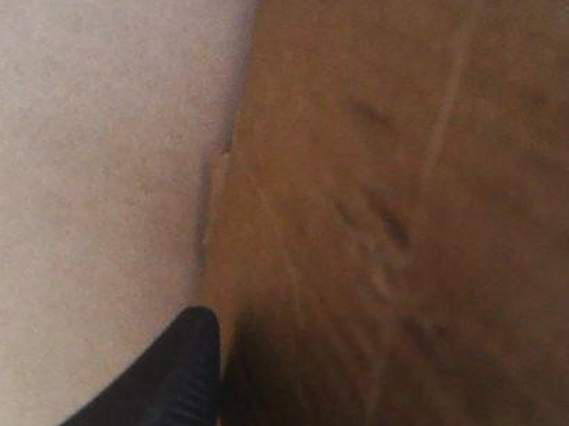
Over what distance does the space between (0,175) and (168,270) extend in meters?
0.043

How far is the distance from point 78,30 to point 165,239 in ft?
0.165

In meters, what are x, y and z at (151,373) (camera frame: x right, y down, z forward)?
(-0.018, 0.022, 0.095)

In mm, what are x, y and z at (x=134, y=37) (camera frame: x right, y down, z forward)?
(-32, -37, 146)

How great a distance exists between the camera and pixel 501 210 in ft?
0.223

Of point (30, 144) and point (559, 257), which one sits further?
point (30, 144)

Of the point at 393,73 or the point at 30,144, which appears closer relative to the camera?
the point at 393,73

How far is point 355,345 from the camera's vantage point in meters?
0.089

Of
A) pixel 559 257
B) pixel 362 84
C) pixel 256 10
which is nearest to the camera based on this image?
pixel 559 257

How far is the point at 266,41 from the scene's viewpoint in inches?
5.13

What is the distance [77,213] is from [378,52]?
9.5 centimetres

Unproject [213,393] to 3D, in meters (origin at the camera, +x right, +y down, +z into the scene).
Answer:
(-0.011, 0.029, 0.114)

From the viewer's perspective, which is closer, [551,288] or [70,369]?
[551,288]

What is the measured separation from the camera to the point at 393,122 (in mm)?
84

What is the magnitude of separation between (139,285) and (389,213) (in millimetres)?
97

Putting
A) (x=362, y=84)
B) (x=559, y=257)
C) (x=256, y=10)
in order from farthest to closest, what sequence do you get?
(x=256, y=10), (x=362, y=84), (x=559, y=257)

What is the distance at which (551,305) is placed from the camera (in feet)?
0.206

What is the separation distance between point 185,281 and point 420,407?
0.098m

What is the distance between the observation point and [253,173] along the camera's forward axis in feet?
0.423

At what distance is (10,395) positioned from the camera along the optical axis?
179 mm

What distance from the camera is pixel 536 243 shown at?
0.211 ft

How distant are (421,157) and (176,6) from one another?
0.084 meters

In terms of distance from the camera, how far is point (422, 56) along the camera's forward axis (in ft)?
0.262
